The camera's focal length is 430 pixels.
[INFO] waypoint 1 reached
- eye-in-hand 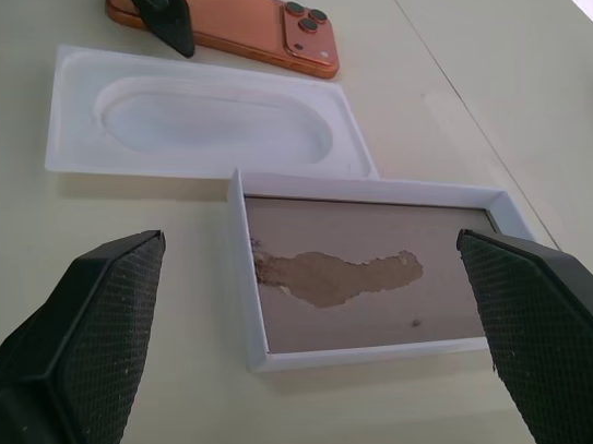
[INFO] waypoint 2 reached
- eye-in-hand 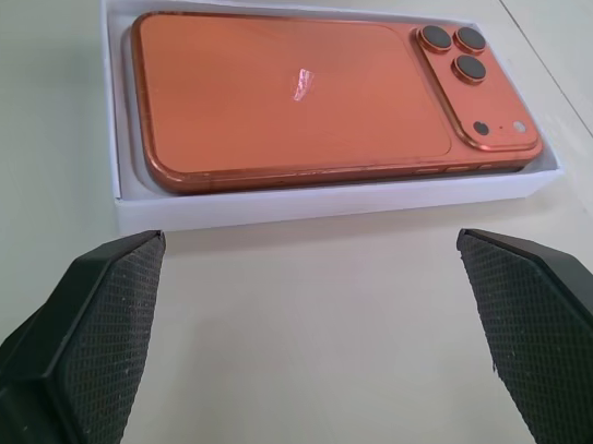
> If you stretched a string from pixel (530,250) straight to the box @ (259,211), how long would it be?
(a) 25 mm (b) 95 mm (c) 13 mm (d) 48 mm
(b)
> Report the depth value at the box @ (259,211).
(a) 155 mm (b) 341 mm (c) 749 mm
(a)
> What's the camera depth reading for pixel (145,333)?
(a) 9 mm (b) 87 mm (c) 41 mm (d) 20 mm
(b)
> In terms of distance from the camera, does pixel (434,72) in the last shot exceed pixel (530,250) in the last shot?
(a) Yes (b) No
(a)
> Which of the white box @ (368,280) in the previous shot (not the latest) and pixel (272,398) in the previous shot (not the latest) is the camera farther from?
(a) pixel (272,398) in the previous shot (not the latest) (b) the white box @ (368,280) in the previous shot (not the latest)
(b)
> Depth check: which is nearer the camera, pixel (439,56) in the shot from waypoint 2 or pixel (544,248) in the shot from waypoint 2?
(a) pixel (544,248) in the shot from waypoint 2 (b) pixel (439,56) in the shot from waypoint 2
(a)
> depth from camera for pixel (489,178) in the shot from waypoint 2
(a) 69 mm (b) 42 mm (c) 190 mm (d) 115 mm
(c)
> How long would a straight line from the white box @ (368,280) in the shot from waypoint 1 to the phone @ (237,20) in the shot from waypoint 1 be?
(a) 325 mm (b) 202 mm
(b)
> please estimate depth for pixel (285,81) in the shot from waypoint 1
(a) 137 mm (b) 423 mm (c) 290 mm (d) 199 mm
(c)
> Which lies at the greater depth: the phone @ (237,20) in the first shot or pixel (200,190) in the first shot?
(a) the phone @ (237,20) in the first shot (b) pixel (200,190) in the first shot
(a)
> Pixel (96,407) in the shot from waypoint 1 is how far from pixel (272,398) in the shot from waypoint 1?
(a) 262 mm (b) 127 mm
(b)
